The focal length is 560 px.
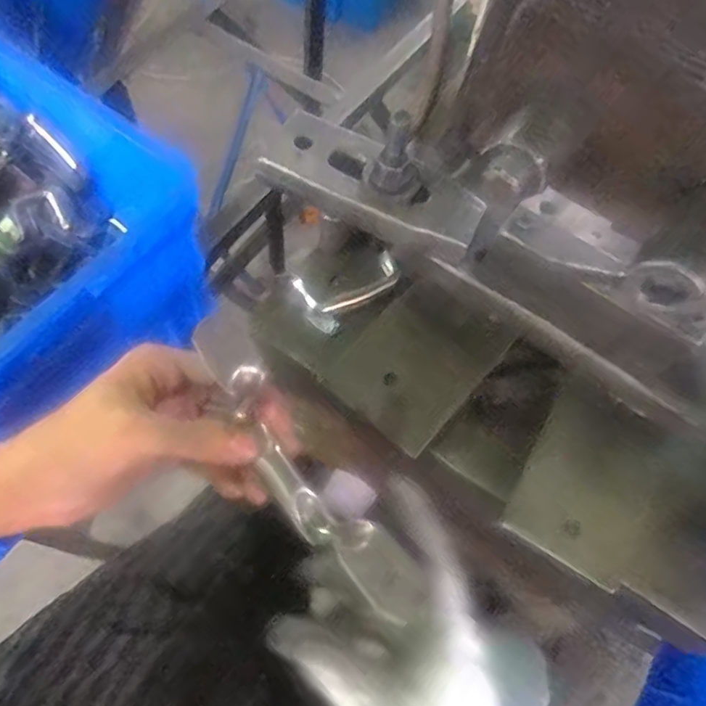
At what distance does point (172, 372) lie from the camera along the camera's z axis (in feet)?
0.81

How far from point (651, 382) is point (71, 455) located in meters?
0.34

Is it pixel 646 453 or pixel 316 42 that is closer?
pixel 646 453

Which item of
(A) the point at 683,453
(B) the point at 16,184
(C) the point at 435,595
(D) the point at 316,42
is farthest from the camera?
(D) the point at 316,42

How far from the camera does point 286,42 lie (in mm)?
1741

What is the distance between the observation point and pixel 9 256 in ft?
1.63

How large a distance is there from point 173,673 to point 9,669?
11.4cm

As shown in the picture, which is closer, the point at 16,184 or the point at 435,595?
the point at 435,595

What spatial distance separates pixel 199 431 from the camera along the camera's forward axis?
0.753ft

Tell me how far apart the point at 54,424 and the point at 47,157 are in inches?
14.99

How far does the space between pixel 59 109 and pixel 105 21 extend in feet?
1.09

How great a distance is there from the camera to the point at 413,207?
0.38m

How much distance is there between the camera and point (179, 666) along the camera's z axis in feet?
1.24

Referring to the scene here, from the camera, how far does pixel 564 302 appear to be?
1.258 feet

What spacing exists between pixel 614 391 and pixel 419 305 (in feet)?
0.46

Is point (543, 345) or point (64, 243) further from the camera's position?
point (64, 243)

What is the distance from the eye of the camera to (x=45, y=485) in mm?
227

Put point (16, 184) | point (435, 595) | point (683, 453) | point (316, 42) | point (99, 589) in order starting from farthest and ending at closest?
point (316, 42), point (16, 184), point (99, 589), point (683, 453), point (435, 595)

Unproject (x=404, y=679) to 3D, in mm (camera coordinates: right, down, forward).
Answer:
(19, 122, 205)

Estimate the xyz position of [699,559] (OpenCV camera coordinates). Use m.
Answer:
(0.211, 0.126, 0.342)

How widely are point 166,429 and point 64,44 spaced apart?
2.435ft

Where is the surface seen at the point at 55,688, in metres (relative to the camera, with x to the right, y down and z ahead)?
(-0.194, 0.218, 0.355)

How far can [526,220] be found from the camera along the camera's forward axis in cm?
34.2
